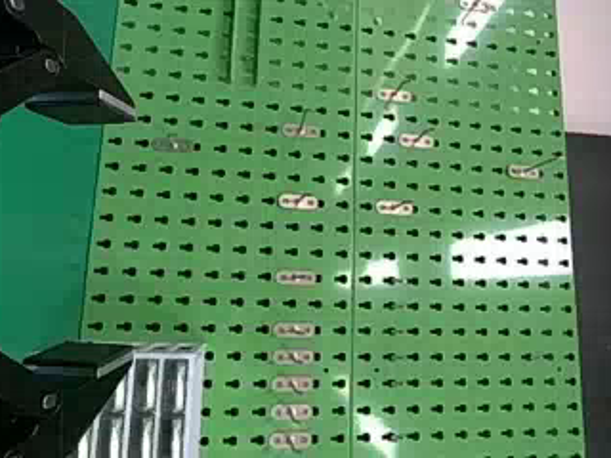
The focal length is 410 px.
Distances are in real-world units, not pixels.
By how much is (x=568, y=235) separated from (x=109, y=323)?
3.133ft

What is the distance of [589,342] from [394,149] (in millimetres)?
629

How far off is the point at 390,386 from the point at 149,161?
642 millimetres

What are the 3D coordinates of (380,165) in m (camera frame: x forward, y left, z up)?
(0.859, -0.158, 0.134)

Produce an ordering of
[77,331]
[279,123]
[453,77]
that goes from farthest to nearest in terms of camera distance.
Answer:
[453,77] > [279,123] > [77,331]

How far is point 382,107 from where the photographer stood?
2.889ft

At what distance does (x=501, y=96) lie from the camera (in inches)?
36.36

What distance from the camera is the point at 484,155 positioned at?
35.19 inches

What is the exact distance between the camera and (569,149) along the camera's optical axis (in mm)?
993

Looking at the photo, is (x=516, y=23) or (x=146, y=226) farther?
(x=516, y=23)

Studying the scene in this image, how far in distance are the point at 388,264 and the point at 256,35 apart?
1.809ft

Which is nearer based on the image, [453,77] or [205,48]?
[205,48]

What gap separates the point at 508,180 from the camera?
2.926 feet

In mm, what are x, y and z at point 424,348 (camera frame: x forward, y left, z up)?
(812, -238, -238)

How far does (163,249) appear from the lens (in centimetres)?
79.1

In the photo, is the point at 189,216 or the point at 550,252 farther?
the point at 550,252

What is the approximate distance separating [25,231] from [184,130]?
35.7 centimetres

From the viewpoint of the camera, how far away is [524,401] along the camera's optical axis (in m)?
0.822

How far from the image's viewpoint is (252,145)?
83.0 cm

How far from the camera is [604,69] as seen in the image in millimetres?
1145

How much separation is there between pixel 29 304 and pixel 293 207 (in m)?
0.459

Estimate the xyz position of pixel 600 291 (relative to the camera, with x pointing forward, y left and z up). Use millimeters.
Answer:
(941, -691, -145)

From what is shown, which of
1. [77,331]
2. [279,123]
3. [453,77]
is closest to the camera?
[77,331]
